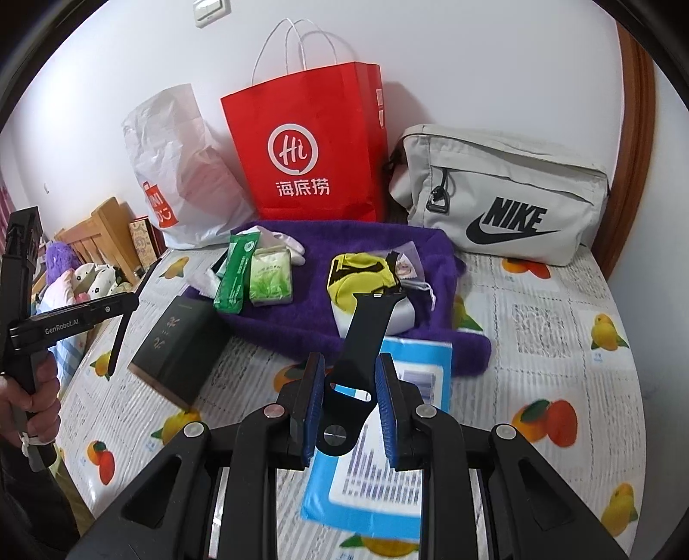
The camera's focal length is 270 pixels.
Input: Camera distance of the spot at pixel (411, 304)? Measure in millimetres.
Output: 272 mm.
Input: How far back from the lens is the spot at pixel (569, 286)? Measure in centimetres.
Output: 29.7 cm.
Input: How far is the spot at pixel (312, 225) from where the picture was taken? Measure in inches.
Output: 16.3 in.
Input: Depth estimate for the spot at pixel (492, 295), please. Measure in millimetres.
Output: 308 mm.
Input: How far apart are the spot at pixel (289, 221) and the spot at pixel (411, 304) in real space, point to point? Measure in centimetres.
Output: 26.2 cm.
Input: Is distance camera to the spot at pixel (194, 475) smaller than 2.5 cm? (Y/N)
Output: N.
